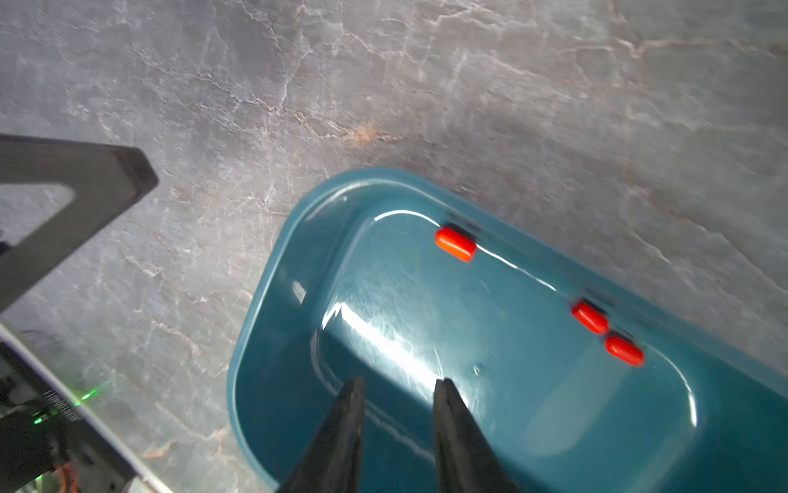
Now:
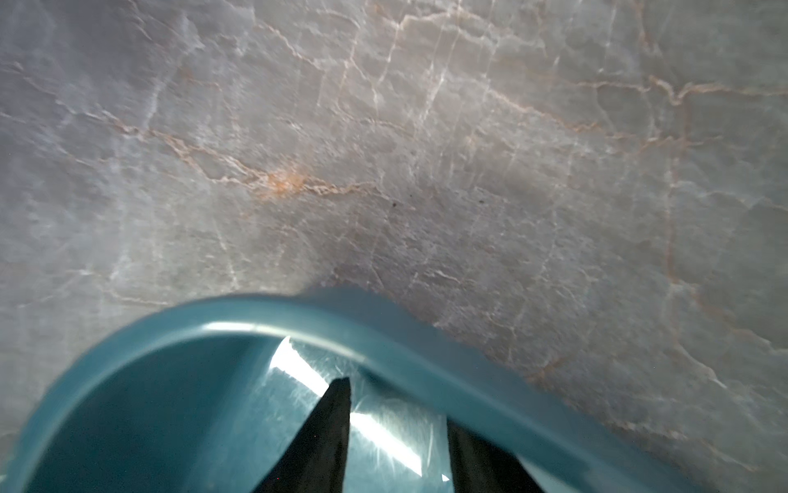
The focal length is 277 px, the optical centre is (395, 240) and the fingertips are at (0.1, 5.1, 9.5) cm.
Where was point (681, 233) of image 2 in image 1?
[637, 152]
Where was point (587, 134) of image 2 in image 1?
[568, 85]
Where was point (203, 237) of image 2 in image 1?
[316, 173]
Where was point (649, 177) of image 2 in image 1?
[614, 113]
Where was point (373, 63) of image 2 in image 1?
[418, 51]
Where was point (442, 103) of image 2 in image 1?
[465, 73]
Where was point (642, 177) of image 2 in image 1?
[608, 113]
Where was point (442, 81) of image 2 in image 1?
[464, 58]
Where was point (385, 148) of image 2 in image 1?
[427, 108]
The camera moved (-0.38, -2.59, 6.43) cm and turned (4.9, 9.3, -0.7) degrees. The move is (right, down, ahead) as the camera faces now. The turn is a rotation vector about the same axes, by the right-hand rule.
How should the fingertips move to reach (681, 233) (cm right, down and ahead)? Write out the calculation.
In image 1: (637, 152)
Lens distortion: small
Corrected for the turn = (637, 152) rotated by (-4.9, -9.3, 0.7) degrees = (564, 188)
Parallax in x = 564 - 681 = -117 px
Pixels from centre = 564 - 395 = 169 px
Depth = (focal length * move right - pixels from centre * move ahead) / parallax = (277 * (-0.38) - 169 * 6.43) / (-117) = (-105.26 - 1086.67) / (-117) = -1191.93 / (-117) = 10.2 cm
Right of the camera = (x - centre x) * depth / focal length = (681 - 395) * 10.2 / 277 = 10.5 cm
Down from the camera = (y - centre y) * depth / focal length = (233 - 240) * 10.2 / 277 = -0.3 cm
From the fingertips = (right, down, depth) - fingertips = (10.5, -0.3, 10.2) - (0.1, 5.1, 9.5) = (10.4, -5.4, 0.7) cm
Between the fingers? no
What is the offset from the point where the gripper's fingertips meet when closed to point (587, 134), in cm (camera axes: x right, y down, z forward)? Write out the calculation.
In image 1: (568, 85)
Lens distortion: small
Corrected for the turn = (568, 85) rotated by (-4.9, -9.3, 0.7) degrees = (507, 127)
Parallax in x = 507 - 587 = -80 px
Pixels from centre = 507 - 395 = 112 px
Depth = (focal length * move right - pixels from centre * move ahead) / parallax = (277 * (-0.38) - 112 * 6.43) / (-80) = (-105.26 - 720.16) / (-80) = -825.42 / (-80) = 10.3 cm
Right of the camera ~ 7.2 cm
Down from the camera ~ -3.7 cm
From the fingertips = (right, down, depth) - fingertips = (7.2, -3.7, 10.3) - (0.1, 5.1, 9.5) = (7.1, -8.8, 0.8) cm
Between the fingers? no
